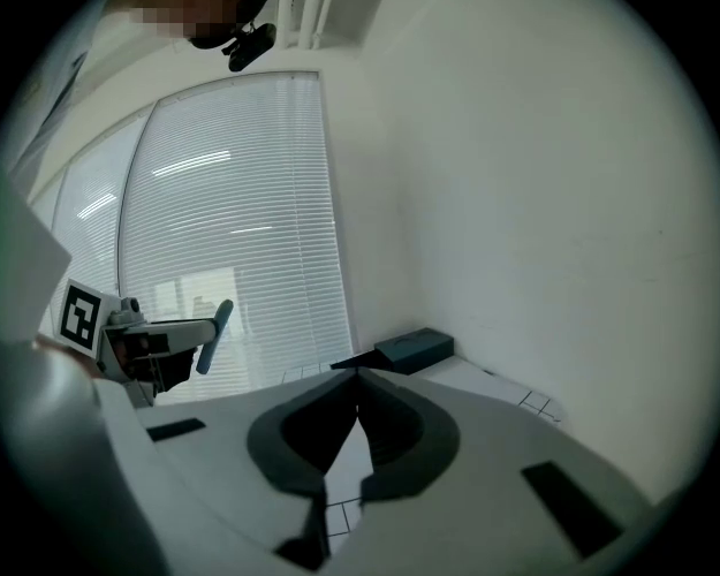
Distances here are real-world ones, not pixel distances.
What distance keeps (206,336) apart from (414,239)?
2.254ft

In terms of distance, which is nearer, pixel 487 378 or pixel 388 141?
pixel 487 378

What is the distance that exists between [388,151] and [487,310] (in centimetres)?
79.2

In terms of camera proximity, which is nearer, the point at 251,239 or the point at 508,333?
the point at 508,333

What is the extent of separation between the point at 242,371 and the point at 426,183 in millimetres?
1000

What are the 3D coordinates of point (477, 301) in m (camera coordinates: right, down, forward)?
(0.320, 0.037, 0.423)

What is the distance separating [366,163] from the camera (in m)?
0.689

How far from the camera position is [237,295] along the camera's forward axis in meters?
0.594

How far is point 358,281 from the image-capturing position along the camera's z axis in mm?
687

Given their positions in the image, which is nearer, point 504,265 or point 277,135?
point 504,265

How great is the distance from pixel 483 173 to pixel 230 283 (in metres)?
0.886

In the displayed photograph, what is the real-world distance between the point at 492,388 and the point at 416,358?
0.716 feet

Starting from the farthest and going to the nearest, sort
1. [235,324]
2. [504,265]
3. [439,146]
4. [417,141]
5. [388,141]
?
[388,141]
[235,324]
[417,141]
[439,146]
[504,265]

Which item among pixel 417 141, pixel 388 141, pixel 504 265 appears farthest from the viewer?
pixel 388 141

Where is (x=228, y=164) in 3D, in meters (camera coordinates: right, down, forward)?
(-0.576, -0.544, 0.556)

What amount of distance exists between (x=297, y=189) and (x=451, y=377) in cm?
86.6

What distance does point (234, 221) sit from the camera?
0.584 m

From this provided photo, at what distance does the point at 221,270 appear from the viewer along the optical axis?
1.881 ft

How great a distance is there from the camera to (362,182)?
2.247 feet

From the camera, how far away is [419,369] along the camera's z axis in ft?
1.582

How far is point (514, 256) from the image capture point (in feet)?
1.011

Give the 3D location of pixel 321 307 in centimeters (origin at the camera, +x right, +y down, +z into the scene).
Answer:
(-15.1, 7.6, 68.2)

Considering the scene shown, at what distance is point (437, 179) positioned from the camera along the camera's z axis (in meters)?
0.479
